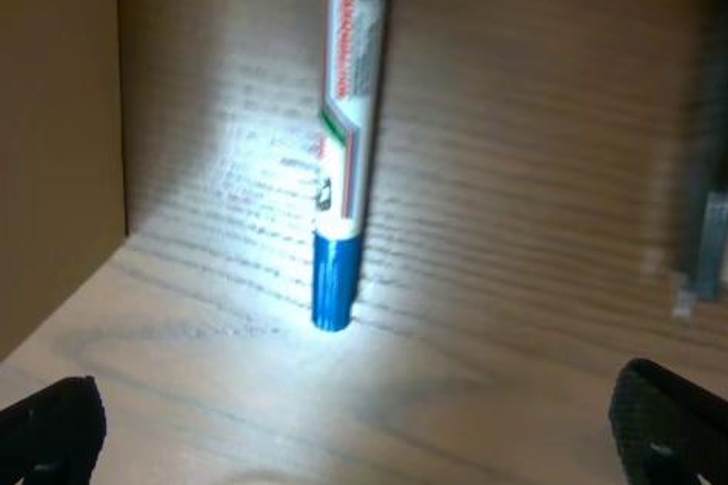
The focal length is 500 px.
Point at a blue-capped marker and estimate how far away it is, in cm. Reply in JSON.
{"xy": [336, 285], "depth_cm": 16.1}
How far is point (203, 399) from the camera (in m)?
0.224
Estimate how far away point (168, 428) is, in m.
0.241
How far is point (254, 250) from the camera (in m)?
0.178
